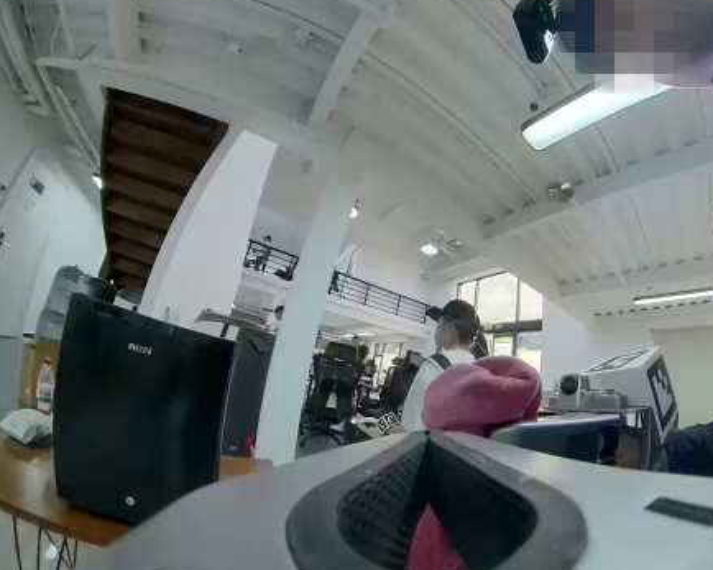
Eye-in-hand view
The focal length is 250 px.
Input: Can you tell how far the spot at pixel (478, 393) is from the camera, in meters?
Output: 0.116
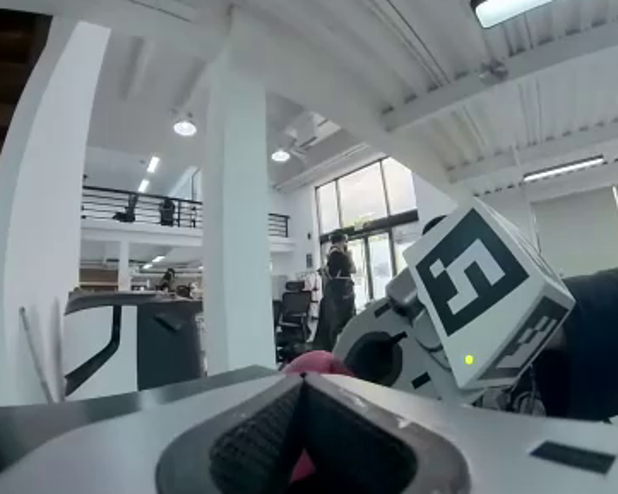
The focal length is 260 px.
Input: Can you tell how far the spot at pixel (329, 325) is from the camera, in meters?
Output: 2.146
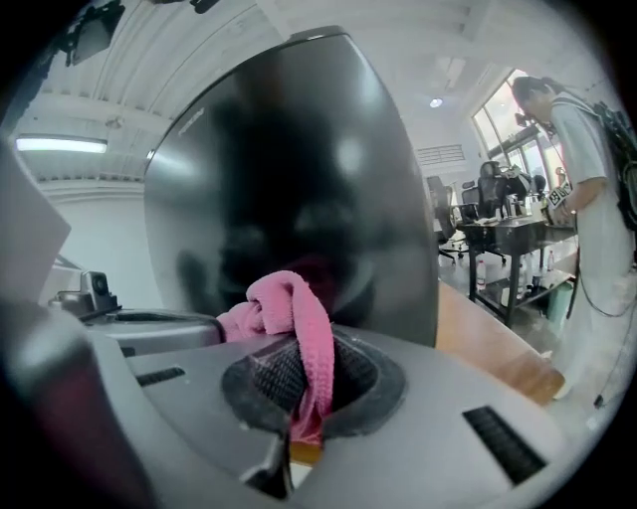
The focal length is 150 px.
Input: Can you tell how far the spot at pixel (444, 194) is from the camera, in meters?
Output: 1.412
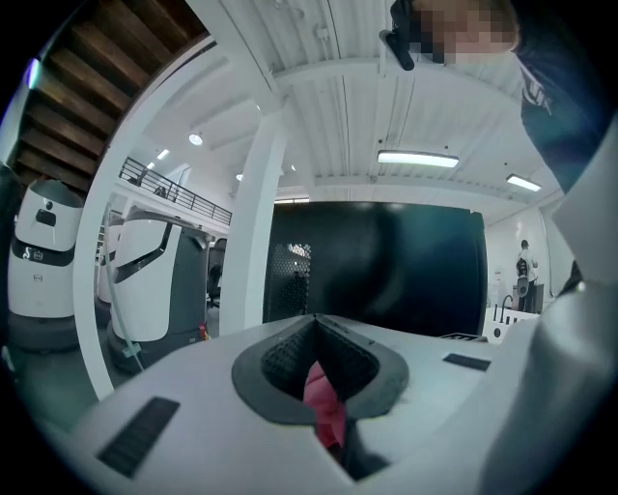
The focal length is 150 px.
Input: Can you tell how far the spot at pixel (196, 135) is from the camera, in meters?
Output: 3.524
